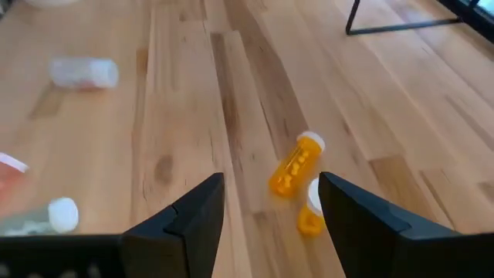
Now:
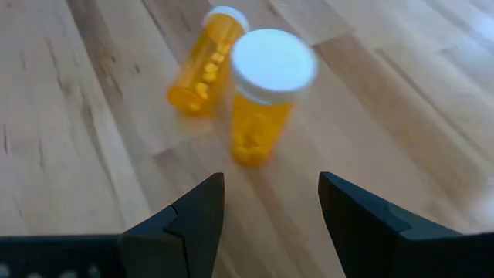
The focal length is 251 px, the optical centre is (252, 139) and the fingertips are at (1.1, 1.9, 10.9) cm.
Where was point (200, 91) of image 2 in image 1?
[286, 180]
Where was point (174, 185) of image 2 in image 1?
[261, 233]
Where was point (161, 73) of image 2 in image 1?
[266, 162]
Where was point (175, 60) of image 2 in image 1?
[275, 156]
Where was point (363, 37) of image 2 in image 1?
[411, 159]
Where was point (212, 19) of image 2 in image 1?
[302, 139]
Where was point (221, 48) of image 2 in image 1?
[304, 154]
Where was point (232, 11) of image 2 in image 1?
[316, 137]
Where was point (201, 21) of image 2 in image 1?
[296, 137]
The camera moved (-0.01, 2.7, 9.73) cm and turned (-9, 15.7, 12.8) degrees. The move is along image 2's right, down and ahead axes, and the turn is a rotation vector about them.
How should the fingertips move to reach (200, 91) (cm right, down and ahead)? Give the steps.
Same point in image 1: (286, 180)
Lens distortion: small
Without the rotation = (286, 180) rotated by (9, -15.7, -12.8) degrees = (221, 139)
Shift in y = 139 - 91 = 48 px
Pixels from centre = 139 - 139 = 0 px
Depth = (focal length * move down - pixels from centre * move ahead) / shift = (251 * 2.7 - 0 * 9.73) / 48 = (677.7 - 0) / 48 = 677.7 / 48 = 14.1 cm
Right of the camera = (x - centre x) * depth / focal length = (200 - 252) * 14.1 / 251 = -2.9 cm
Down from the camera = (y - centre y) * depth / focal length = (91 - 139) * 14.1 / 251 = -2.7 cm
From the fingertips = (right, down, depth) - fingertips = (-2.9, -2.7, 14.1) - (1.1, 1.9, 10.9) = (-4.0, -4.6, 3.2) cm
If I closed now, would that point be between the fingertips? no
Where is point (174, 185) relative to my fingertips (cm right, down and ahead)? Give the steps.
Same point in image 1: (261, 233)
Lens distortion: small
Without the rotation = (261, 233) rotated by (9, -15.7, -12.8) degrees = (209, 195)
Shift in x = 209 - 174 = 35 px
Pixels from centre = 209 - 252 = -43 px
Depth = (focal length * move right - pixels from centre * move ahead) / shift = (251 * (-0.01) - (-43) * 9.73) / 35 = (-2.51 - (-418.39)) / 35 = 415.88 / 35 = 11.9 cm
Right of the camera = (x - centre x) * depth / focal length = (174 - 252) * 11.9 / 251 = -3.7 cm
Down from the camera = (y - centre y) * depth / focal length = (185 - 139) * 11.9 / 251 = 2.2 cm
From the fingertips = (right, down, depth) - fingertips = (-3.7, 2.2, 11.9) - (1.1, 1.9, 10.9) = (-4.8, 0.3, 1.0) cm
If I closed now, would that point be between the fingertips? maybe
